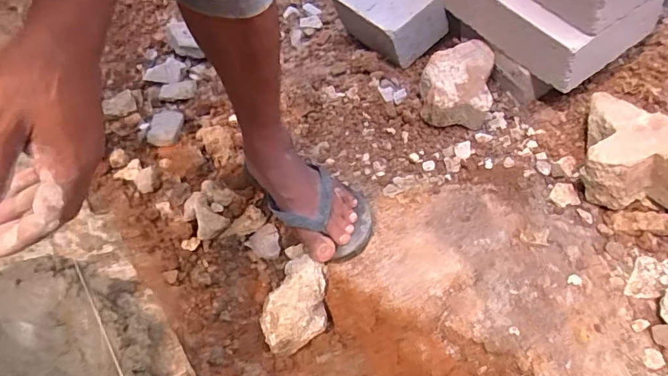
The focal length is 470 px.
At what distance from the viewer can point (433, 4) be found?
2.859 ft

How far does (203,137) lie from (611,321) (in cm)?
69.6

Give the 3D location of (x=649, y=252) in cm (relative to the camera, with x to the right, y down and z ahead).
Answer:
(42.2, 8.6, 59.6)

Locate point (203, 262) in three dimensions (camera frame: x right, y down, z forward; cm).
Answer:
(-19.8, 11.3, 74.9)

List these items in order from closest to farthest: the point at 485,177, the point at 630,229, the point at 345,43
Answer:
the point at 630,229, the point at 485,177, the point at 345,43

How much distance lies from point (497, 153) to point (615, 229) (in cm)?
20.9

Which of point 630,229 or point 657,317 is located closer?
point 657,317

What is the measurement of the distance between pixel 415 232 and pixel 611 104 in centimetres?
36.5

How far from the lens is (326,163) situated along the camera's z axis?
2.550 feet

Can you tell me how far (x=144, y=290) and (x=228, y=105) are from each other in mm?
371

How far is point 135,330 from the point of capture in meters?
0.623

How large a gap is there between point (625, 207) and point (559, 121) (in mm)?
206

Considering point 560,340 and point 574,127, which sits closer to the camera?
point 560,340

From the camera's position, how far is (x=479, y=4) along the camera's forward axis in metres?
0.778

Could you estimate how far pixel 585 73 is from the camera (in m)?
0.705

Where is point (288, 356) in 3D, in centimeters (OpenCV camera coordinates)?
(-5.7, 22.1, 64.1)

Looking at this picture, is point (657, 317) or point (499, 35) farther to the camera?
point (499, 35)

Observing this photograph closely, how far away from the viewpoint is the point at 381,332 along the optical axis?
1.852 feet

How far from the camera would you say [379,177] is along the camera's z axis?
74.4 cm

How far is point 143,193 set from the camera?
32.36 inches

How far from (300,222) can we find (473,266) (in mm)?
236

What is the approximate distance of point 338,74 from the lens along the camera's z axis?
90.8 cm

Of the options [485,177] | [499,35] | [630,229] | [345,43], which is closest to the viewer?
[630,229]
